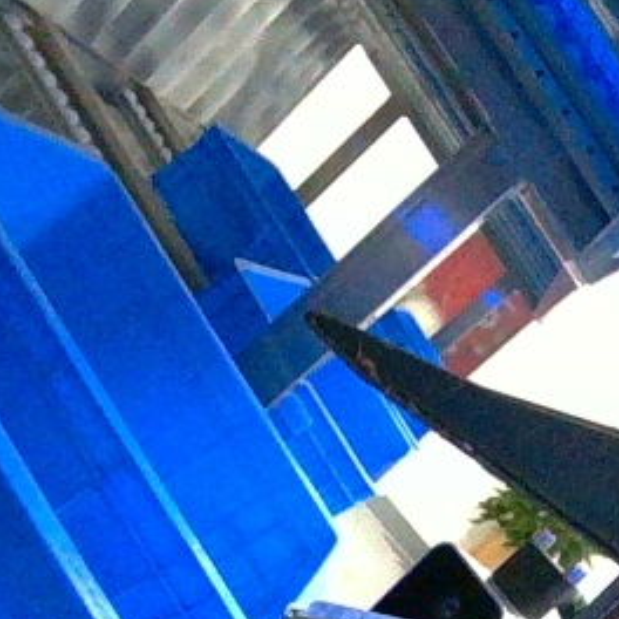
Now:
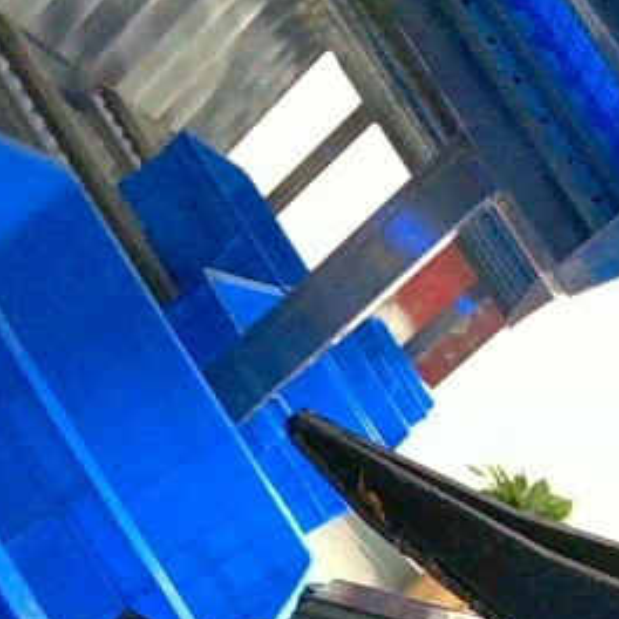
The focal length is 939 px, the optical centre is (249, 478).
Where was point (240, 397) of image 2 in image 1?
[269, 382]
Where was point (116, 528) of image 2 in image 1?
[153, 499]
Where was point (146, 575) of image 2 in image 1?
[183, 547]
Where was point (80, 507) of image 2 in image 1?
[120, 479]
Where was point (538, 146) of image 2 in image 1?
[560, 137]
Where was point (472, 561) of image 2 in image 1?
moved
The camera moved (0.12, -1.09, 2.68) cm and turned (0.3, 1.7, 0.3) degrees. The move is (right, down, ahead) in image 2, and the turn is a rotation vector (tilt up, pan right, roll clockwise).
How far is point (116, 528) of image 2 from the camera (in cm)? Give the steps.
In image 1: (153, 499)
Lens distortion: small
Corrected for the turn = (153, 499) rotated by (-0.3, -1.7, -0.3) degrees = (125, 505)
Shift in y = 505 - 528 = -23 px
Pixels from centre = 505 - 478 = 27 px
Depth = (focal length * move down - pixels from centre * move ahead) / shift = (939 * (-1.09) - 27 * 2.68) / (-23) = (-1023.51 - 72.36) / (-23) = -1095.87 / (-23) = 47.6 cm
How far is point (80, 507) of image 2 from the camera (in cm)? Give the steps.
In image 1: (120, 479)
Lens distortion: small
Corrected for the turn = (120, 479) rotated by (-0.3, -1.7, -0.3) degrees = (92, 485)
Shift in y = 485 - 507 = -22 px
Pixels from centre = 485 - 478 = 7 px
Depth = (focal length * move down - pixels from centre * move ahead) / shift = (939 * (-1.09) - 7 * 2.68) / (-22) = (-1023.51 - 18.76) / (-22) = -1042.27 / (-22) = 47.4 cm
